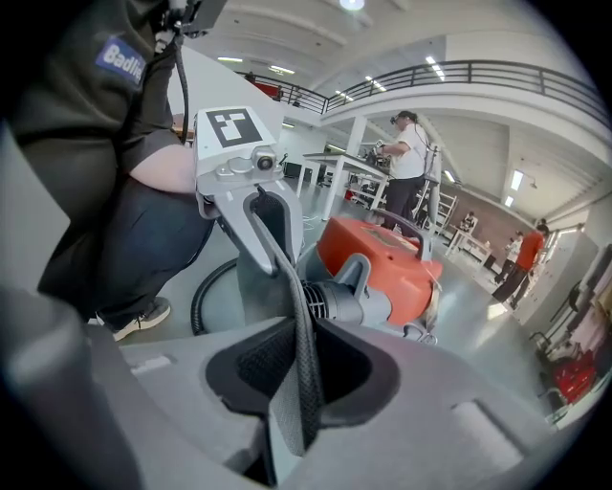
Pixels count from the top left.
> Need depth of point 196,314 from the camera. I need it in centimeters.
About 34.2 cm
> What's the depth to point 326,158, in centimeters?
About 130.1 cm
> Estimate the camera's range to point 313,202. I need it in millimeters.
About 2005 mm
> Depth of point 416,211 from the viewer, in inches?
About 86.9 in
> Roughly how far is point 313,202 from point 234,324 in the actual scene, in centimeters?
About 186.9 cm
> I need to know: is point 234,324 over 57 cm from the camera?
No
